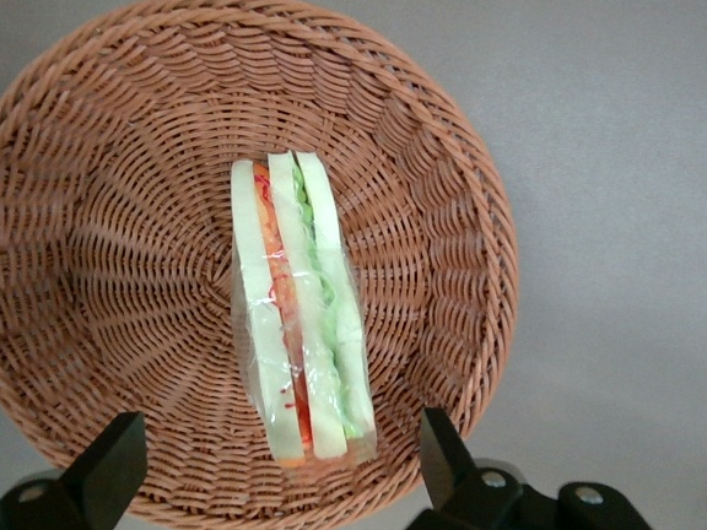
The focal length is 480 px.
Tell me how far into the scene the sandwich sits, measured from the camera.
Approx. 0.202 m
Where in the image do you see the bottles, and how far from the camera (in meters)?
I'd need a view that shows the bottles, and this one doesn't.
